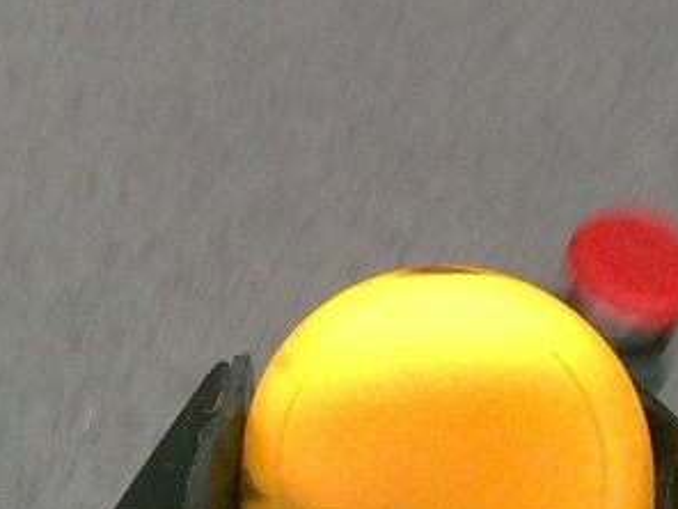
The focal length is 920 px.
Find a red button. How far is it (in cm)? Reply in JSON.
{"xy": [633, 262], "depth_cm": 24.1}
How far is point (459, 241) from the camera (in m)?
0.34
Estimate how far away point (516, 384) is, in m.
0.08
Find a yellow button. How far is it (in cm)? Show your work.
Position in the image: (450, 448)
Edge pixels: (243, 490), (651, 490)
Apparent size = 651 - 243 = 408 px
True size: about 3.5 cm
Distance from the camera = focal length * true size / apparent size = 920 * 3.5 / 408 = 7.9 cm
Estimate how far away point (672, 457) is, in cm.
8.0
